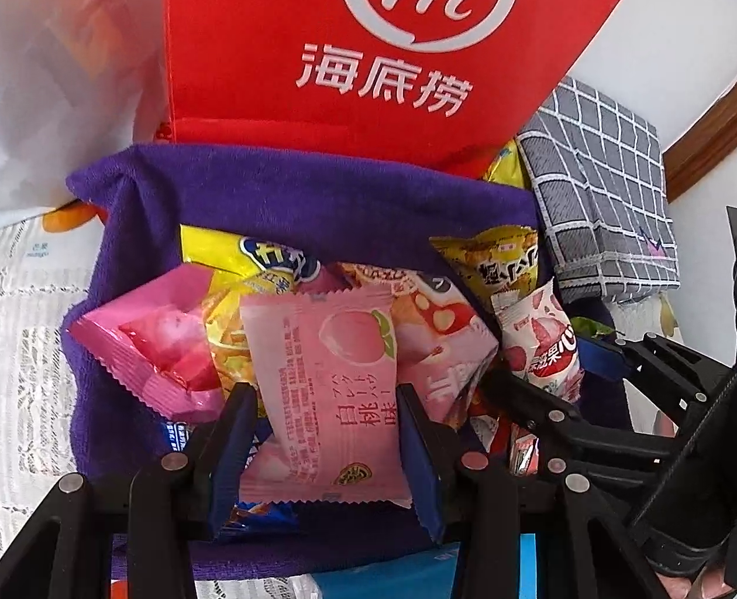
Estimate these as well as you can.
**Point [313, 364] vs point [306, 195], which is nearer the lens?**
Point [313, 364].

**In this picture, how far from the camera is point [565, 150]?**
262 millimeters.

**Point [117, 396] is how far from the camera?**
111 millimeters.

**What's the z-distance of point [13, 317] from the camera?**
122 millimeters.

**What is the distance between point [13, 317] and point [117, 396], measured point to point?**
99 millimeters.

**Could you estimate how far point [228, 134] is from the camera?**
173 millimeters.

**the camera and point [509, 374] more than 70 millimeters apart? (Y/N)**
Y.

